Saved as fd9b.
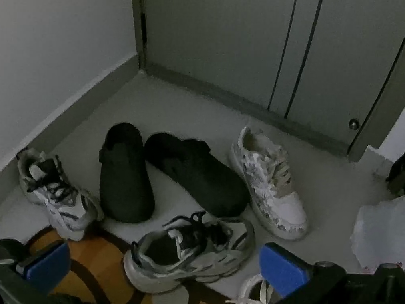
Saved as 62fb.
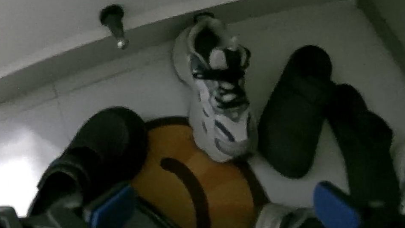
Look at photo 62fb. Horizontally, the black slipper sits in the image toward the right.
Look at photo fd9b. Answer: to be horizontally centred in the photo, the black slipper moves right.
